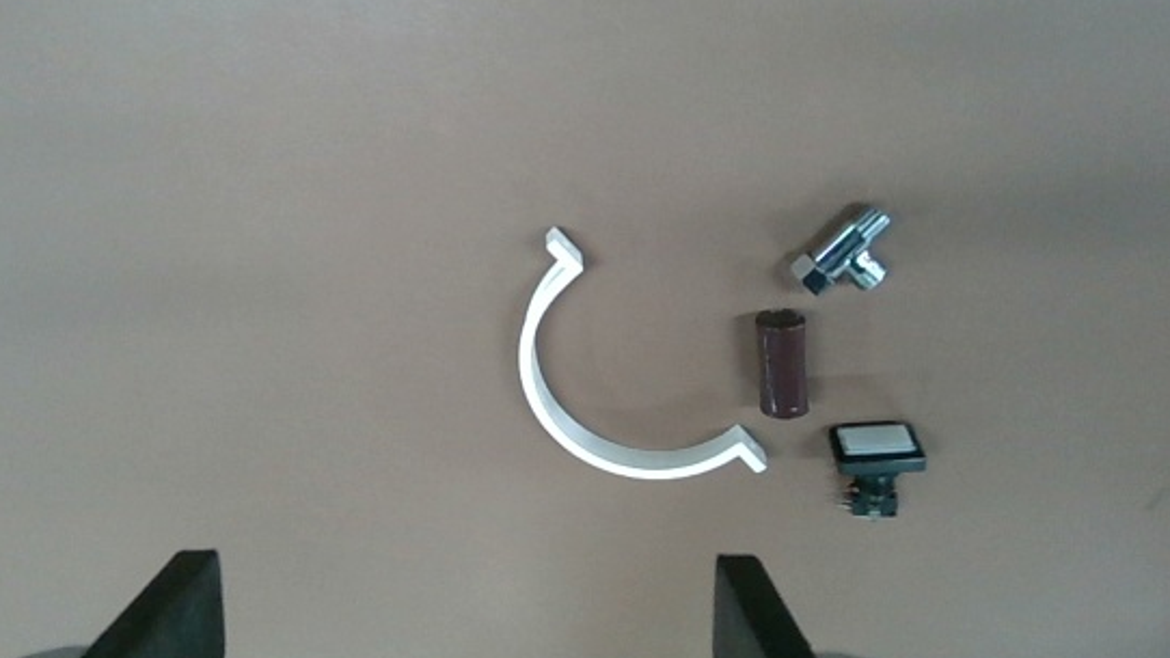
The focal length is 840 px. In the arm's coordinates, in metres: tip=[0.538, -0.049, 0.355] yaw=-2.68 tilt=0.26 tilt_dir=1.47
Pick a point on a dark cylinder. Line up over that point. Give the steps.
Dark cylinder: pixel (780, 329)
Where the gripper would land: (587, 207)
Gap right in the picture ≈ 0.114 m
Gap up in the picture ≈ -0.066 m
Picture right, in the arm's axes = (cos(yaw), sin(yaw)) = (cos(-2.68), sin(-2.68)) = (-0.895, -0.445)
Picture up, in the arm's axes = (-sin(yaw), cos(yaw)) = (0.445, -0.895)
Move = gap right × picture right + gap up × picture up = 0.114 × (-0.895, -0.445) + (-0.066) × (0.445, -0.895) = (-0.131, 0.008) m
Goal = tip + move = (0.538, -0.049) + (-0.131, 0.008) = (0.407, -0.041) m
Distance to move = √((-0.131)² + 0.008²) = 0.131 m
Lined up to begin with (within 0.02 m)? 0.131 ≥ 0.02, so no
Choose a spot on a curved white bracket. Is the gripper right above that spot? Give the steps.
Curved white bracket: pixel (650, 464)
Where the gripper would land: (587, 207)
Gap right in the picture ≈ 0.042 m
Gap up in the picture ≈ -0.167 m
Picture right, in the arm's axes = (cos(yaw), sin(yaw)) = (cos(-2.68), sin(-2.68)) = (-0.895, -0.445)
Picture up, in the arm's axes = (-sin(yaw), cos(yaw)) = (0.445, -0.895)
Move = gap right × picture right + gap up × picture up = 0.042 × (-0.895, -0.445) + (-0.167) × (0.445, -0.895) = (-0.112, 0.131) m
Goal = tip + move = (0.538, -0.049) + (-0.112, 0.131) = (0.426, 0.082) m
Distance to move = √((-0.112)² + 0.131²) = 0.172 m
Lined up (within 0.02 m)? 0.172 ≥ 0.02, so no
